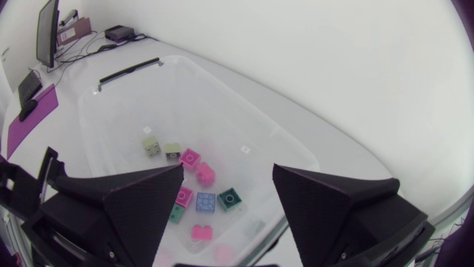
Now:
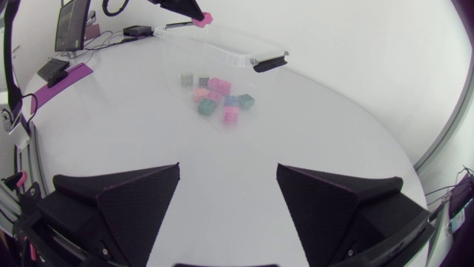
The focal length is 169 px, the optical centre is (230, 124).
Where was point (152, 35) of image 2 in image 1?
[134, 40]
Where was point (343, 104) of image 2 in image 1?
[361, 164]
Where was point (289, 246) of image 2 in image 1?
out of view
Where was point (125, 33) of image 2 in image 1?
[106, 36]
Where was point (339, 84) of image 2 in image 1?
[361, 130]
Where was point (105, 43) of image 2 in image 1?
[82, 52]
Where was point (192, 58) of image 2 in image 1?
hidden
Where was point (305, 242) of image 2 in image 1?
on the gripper
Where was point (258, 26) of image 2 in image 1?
[264, 40]
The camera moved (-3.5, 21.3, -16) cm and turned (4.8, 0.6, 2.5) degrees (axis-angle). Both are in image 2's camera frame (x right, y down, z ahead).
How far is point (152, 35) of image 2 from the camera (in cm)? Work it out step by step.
Match in image 1: (134, 40)
Lens distortion: too large to triangulate
Depth ≈ 89.9 cm
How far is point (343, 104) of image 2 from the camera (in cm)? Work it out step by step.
Match in image 1: (361, 164)
Lens distortion: too large to triangulate
Depth ≈ 54.3 cm
